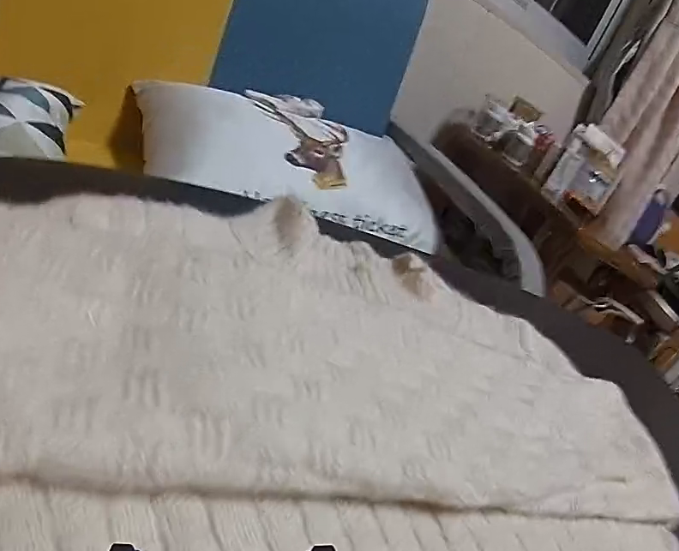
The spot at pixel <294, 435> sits 0.18 metres from the camera.
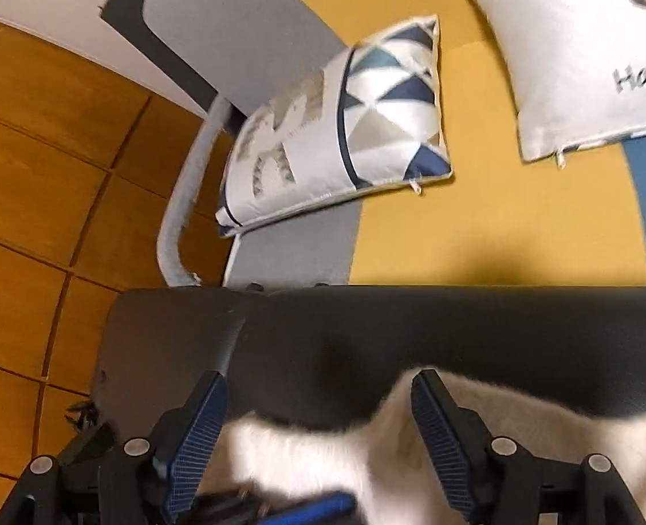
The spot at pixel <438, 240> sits 0.41 metres from the camera.
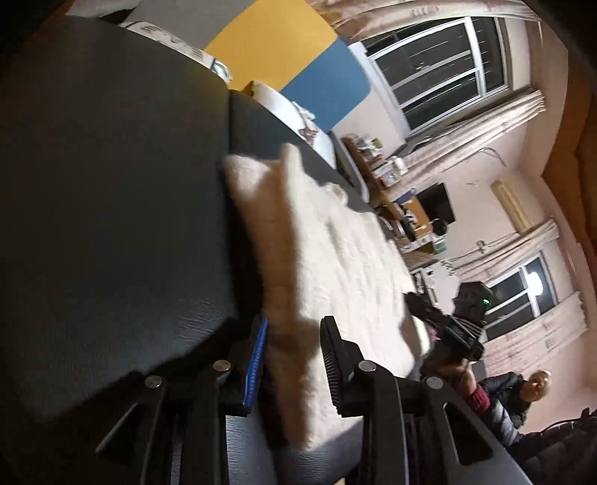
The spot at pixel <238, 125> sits 0.24 metres from the camera.
